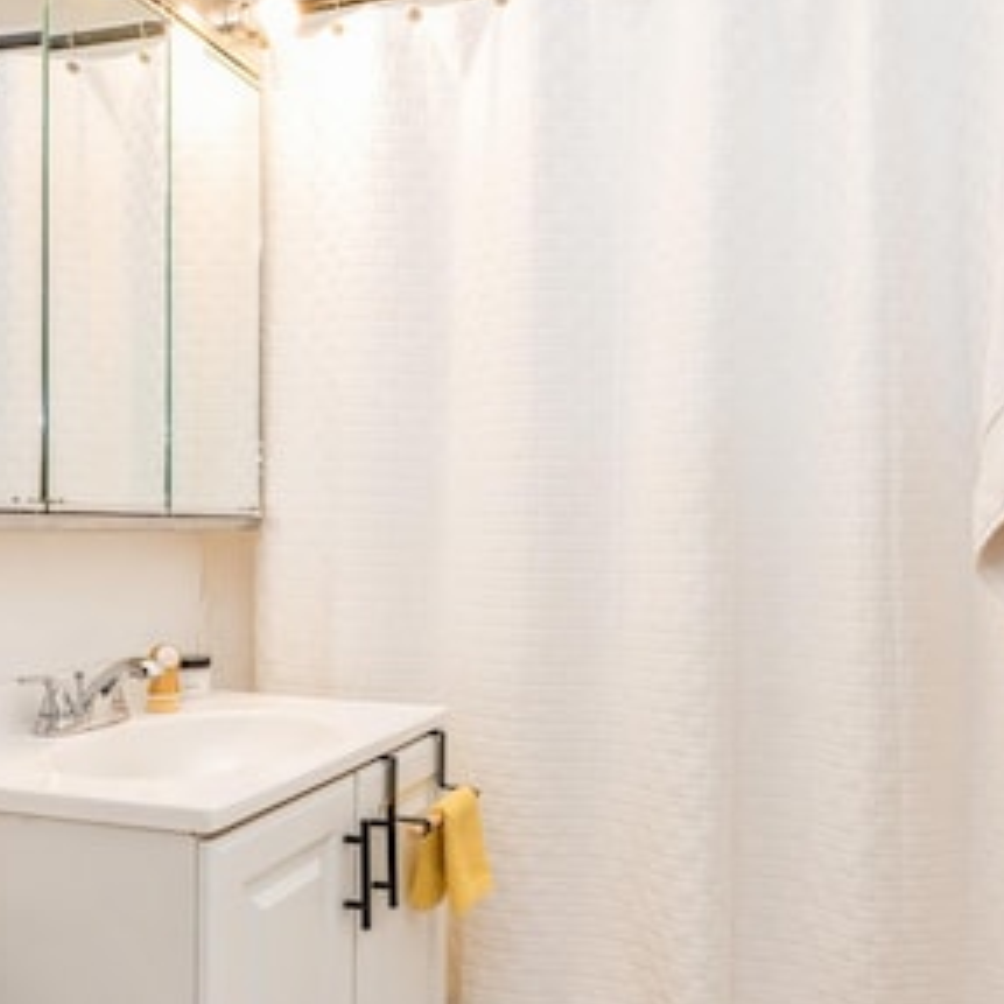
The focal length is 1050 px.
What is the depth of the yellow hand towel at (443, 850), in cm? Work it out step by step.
Edge pixels: (457, 785), (457, 915)
Physical size ≈ 18.9 cm
Size in the image = 915 − 785 = 130 px
Depth = focal length × physical size ÷ size in the image = 1050 × 18.9 ÷ 130 = 152.7 cm
